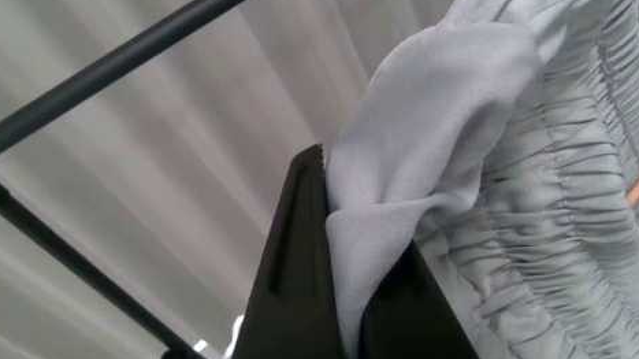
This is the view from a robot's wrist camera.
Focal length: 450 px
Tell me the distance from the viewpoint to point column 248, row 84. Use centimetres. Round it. The camera is separated from point column 248, row 84 by 112 cm.
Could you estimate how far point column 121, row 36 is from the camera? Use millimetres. In this image, the depth of point column 121, row 36 is roughly 945 mm.
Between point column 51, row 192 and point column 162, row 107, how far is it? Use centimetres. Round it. Straight-line distance, point column 162, row 107 to point column 51, row 192: 35 cm.
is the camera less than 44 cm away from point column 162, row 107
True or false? False
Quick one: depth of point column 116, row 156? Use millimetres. From the lens, point column 116, row 156 is about 1091 mm away.
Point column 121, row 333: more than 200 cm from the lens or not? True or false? False
